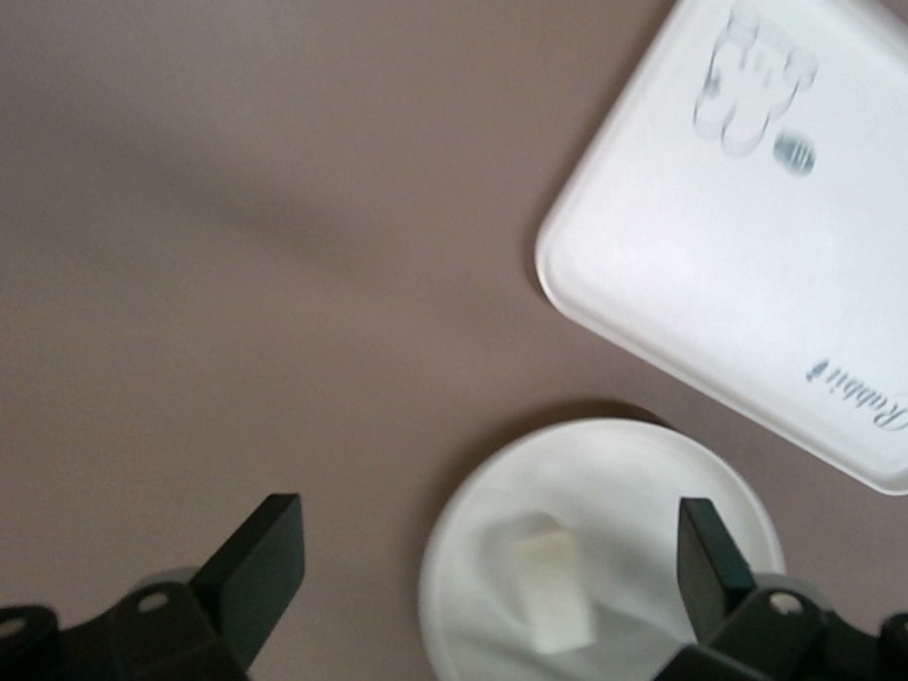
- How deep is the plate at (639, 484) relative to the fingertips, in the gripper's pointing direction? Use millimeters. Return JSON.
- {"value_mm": 211}
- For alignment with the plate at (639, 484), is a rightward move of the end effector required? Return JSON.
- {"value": true}
